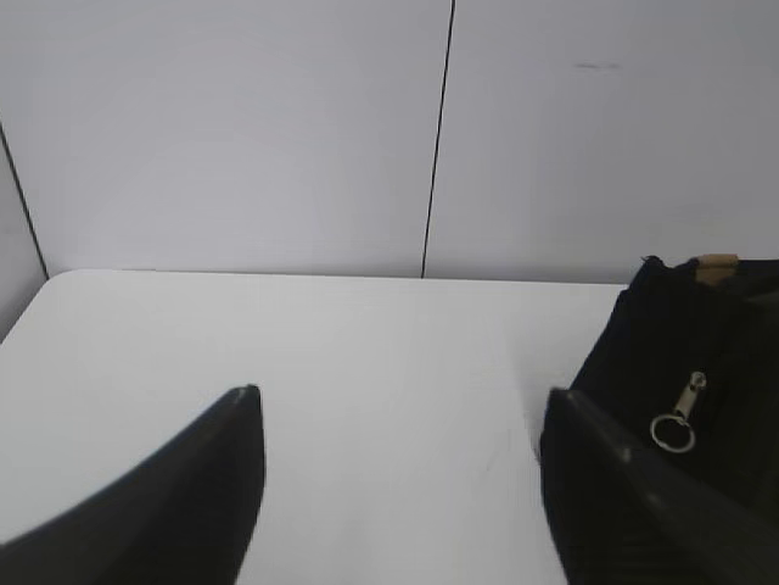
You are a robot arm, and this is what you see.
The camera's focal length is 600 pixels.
The bag located at (661,438) is on the left or the right of the end effector? Reply in plain English. Right, judging by the image.
After going 10 centimeters forward, am I still short of the bag located at (661,438)? yes
